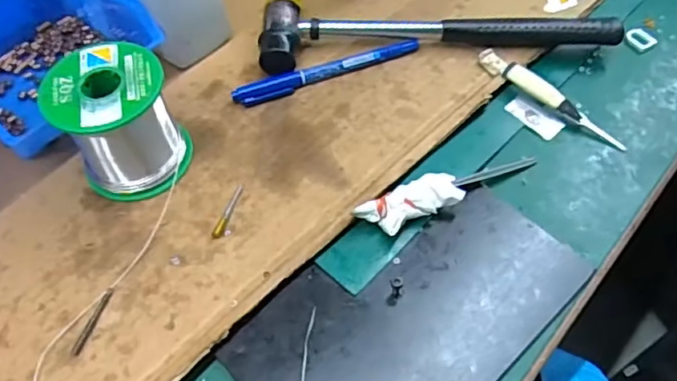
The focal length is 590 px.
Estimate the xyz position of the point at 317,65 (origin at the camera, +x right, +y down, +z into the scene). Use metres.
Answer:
(-0.015, -0.090, 0.422)

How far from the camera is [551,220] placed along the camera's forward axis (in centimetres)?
36.4

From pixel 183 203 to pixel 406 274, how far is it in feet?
0.476

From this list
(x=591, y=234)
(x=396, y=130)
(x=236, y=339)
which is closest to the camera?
(x=236, y=339)

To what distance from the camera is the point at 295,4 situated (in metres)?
0.436

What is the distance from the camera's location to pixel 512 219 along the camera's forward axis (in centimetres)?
36.3

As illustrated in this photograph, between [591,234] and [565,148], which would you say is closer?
[591,234]

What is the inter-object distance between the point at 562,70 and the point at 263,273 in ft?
0.883

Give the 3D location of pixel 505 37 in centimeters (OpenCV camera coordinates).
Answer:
(12.0, -11.0, 42.3)

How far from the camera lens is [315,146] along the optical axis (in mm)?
389

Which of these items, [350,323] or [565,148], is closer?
[350,323]

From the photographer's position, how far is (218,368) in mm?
317

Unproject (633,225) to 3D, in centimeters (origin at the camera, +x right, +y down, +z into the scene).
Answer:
(18.2, 2.1, 36.3)

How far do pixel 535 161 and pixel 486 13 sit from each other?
13.9 cm

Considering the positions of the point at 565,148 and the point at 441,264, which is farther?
the point at 565,148

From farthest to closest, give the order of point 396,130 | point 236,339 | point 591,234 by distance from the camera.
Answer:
point 396,130
point 591,234
point 236,339

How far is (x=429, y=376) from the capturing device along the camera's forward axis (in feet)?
1.018

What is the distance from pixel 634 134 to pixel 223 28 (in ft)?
0.995

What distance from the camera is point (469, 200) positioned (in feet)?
1.215

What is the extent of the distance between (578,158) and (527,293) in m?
0.111

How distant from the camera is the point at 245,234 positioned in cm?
35.4

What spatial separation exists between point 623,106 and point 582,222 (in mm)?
109

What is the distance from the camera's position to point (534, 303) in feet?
1.085
